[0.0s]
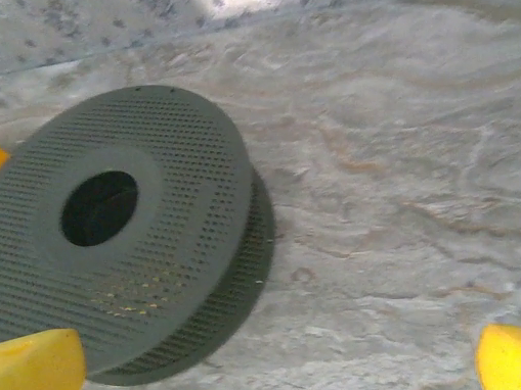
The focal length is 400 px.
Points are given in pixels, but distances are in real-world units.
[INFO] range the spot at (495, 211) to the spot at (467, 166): 38 mm
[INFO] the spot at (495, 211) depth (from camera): 251 mm
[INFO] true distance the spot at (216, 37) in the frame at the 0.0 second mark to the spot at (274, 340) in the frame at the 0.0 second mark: 306 mm
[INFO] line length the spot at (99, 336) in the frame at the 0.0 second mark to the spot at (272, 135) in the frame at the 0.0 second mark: 196 mm
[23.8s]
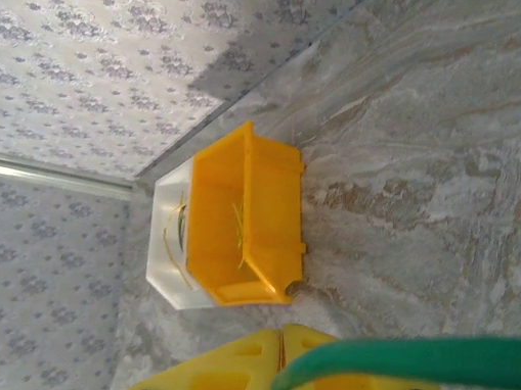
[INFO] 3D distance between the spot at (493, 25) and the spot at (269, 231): 254 mm
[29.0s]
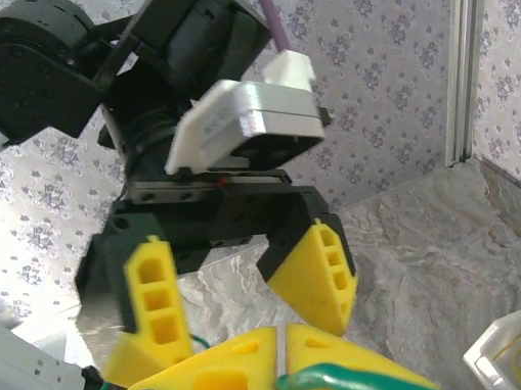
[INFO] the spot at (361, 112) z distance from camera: 742 mm
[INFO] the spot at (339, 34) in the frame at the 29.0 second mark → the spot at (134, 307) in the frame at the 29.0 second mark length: 610 mm
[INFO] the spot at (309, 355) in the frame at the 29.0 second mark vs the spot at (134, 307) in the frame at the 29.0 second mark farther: the spot at (134, 307) in the frame at the 29.0 second mark
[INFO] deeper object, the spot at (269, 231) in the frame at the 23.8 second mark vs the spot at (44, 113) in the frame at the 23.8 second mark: the spot at (44, 113) in the frame at the 23.8 second mark
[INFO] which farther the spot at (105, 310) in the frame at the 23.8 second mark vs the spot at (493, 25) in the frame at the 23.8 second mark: the spot at (105, 310) in the frame at the 23.8 second mark
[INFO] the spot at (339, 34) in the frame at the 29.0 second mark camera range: 648 mm
